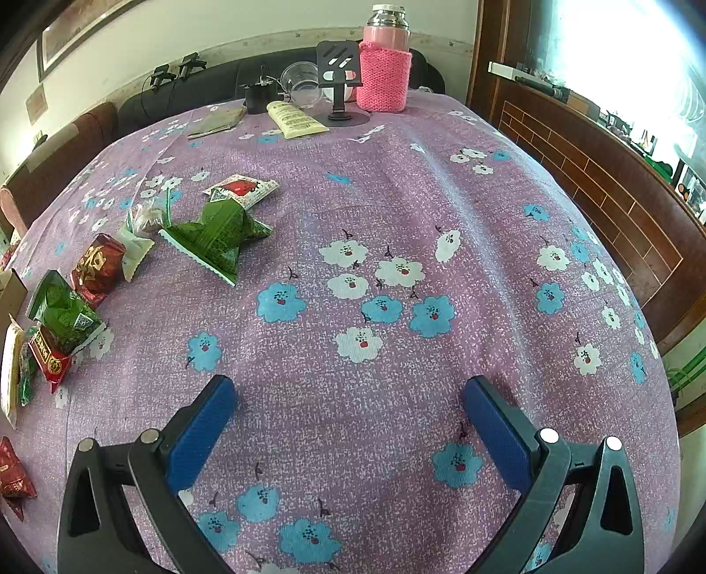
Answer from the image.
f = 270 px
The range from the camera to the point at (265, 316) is 13.1 cm.
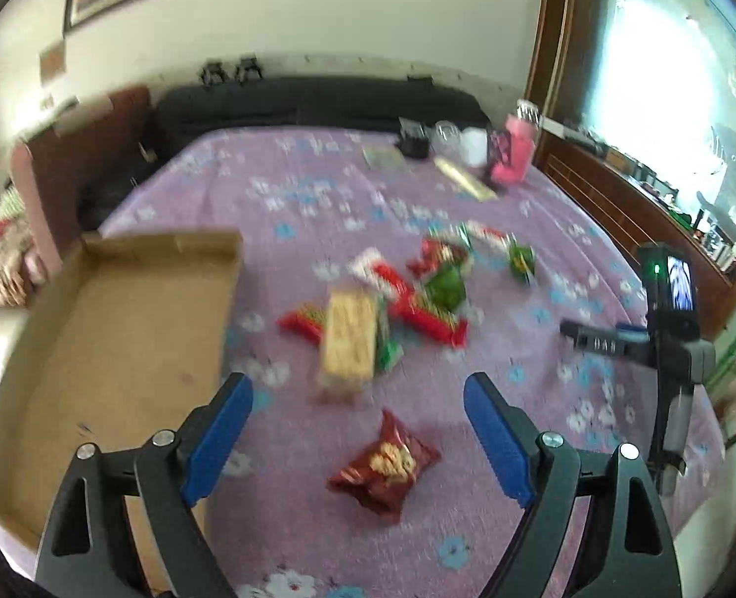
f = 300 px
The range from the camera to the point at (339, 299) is 22.8 cm.
